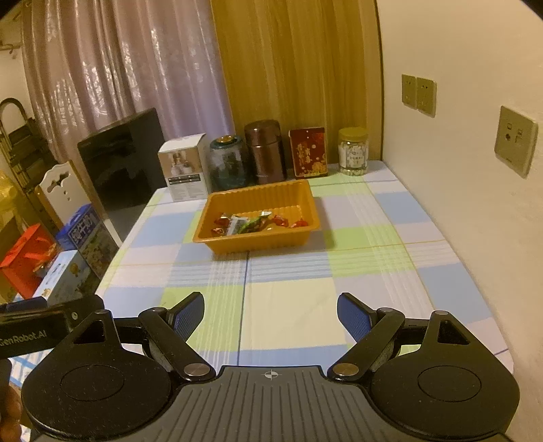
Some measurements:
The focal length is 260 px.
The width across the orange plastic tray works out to 27 centimetres.
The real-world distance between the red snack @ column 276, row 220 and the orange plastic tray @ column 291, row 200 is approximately 9 centimetres.
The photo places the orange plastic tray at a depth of 68 centimetres.
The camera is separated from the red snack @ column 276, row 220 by 62 centimetres.
